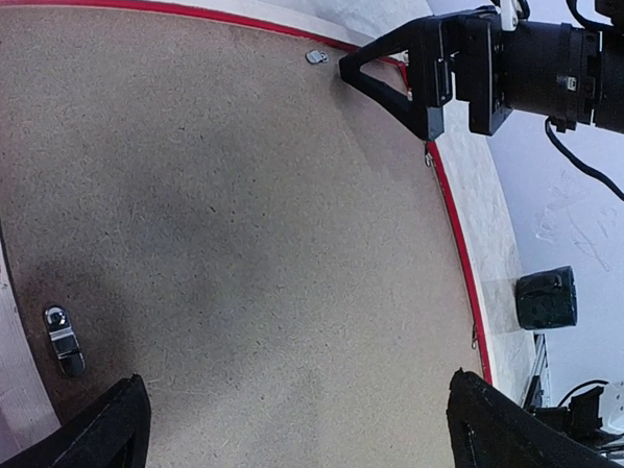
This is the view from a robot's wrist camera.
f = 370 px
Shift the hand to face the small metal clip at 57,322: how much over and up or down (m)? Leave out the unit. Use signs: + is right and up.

[-0.073, 0.017]

